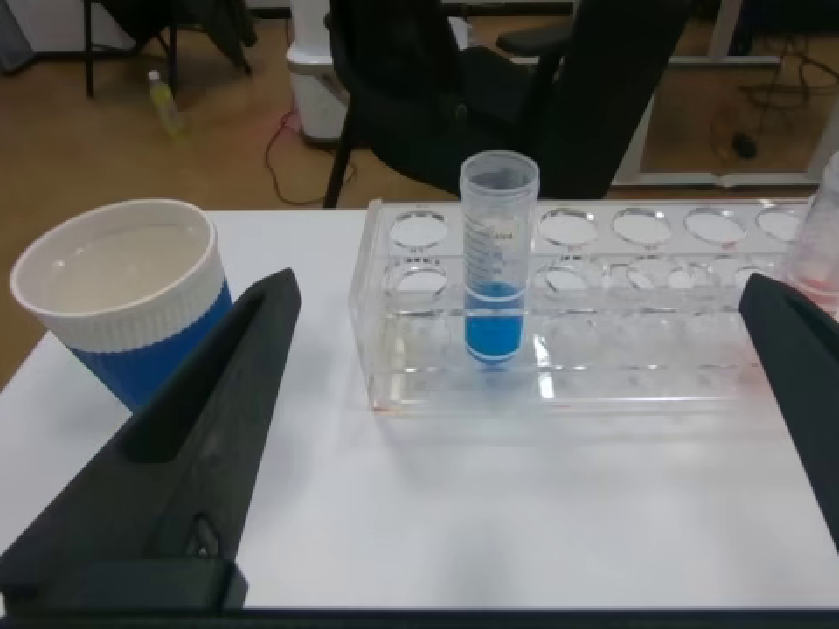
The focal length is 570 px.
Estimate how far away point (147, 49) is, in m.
2.511
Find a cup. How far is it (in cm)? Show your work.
Location: (119, 276)
Edge pixels: (67, 346), (198, 210)
Size in the image = √((198 - 67)² + (346 - 210)²) = 189 px
Actual size ≈ 7.6 cm
Depth = focal length × actual size / size in the image = 570 × 7.6 / 189 = 22.9 cm
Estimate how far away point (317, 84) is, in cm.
174.3
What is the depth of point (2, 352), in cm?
126.0
